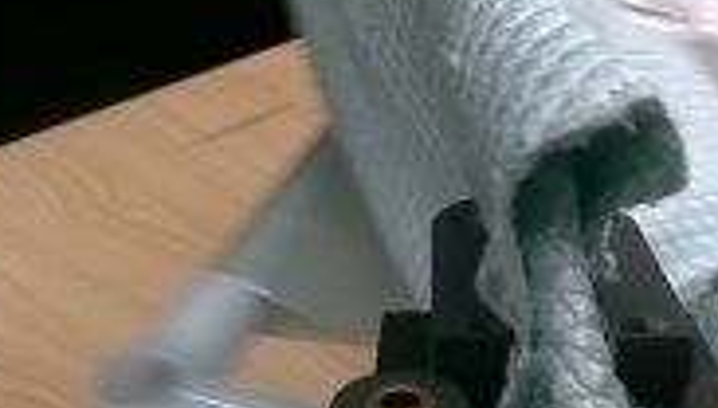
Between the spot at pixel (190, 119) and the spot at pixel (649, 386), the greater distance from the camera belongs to the spot at pixel (190, 119).
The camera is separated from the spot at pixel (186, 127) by 55.0 cm.
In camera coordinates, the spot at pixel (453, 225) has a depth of 9.6 cm.
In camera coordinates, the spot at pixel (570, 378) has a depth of 7.4 cm.
